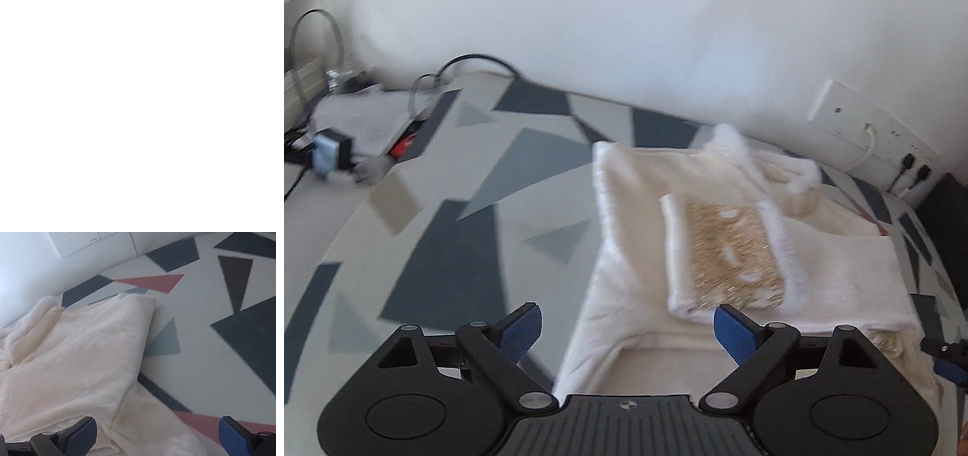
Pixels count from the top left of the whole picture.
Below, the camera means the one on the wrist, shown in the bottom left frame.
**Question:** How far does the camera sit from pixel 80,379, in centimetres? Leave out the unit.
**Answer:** 21.3

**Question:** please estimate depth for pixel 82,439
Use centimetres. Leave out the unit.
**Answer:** 11.2

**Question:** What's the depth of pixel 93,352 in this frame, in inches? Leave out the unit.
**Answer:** 9.5

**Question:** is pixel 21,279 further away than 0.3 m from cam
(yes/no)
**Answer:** yes

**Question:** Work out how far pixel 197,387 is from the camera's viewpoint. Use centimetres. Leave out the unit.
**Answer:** 21.8

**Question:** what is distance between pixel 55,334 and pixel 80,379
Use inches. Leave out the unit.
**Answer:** 6.3

